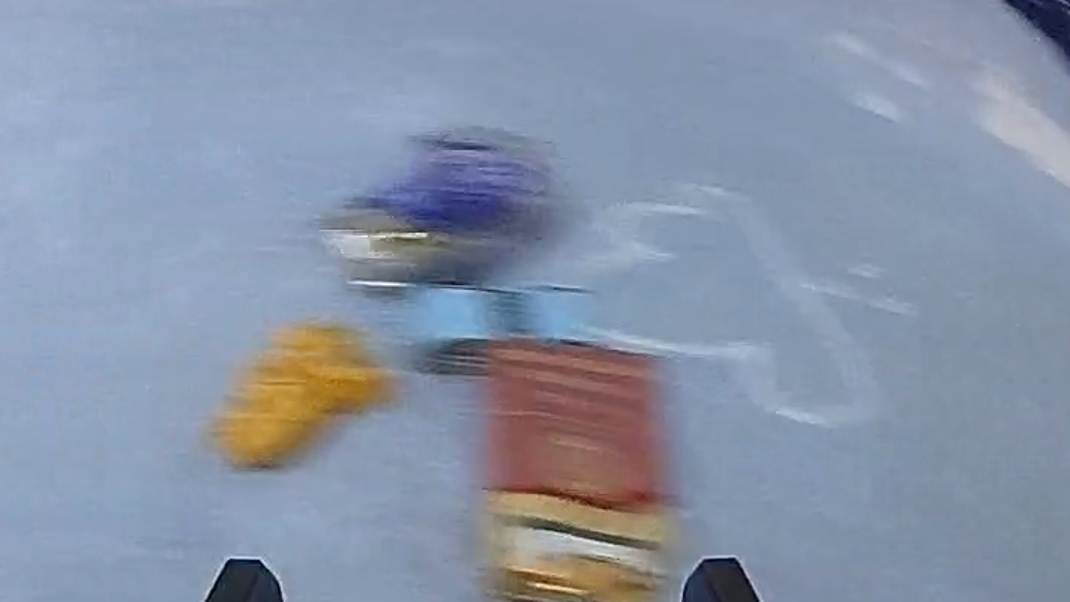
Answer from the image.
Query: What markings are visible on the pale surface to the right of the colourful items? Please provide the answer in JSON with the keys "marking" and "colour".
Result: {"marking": "irregular curved lines and streaks", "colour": "whitish"}
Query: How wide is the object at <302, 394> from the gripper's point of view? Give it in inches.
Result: 1.2 in
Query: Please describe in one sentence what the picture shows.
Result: A motion-blurred view from a gripper shows several colourful items, including a lumpy orange-yellow one, a purple-blue one and a red and tan one, on a pale blue-grey surface with whitish streaks.
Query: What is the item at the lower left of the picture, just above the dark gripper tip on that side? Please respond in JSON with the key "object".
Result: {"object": "an irregular, lumpy orange-yellow item, blurred by motion"}
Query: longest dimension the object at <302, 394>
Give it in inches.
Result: 2.2 in
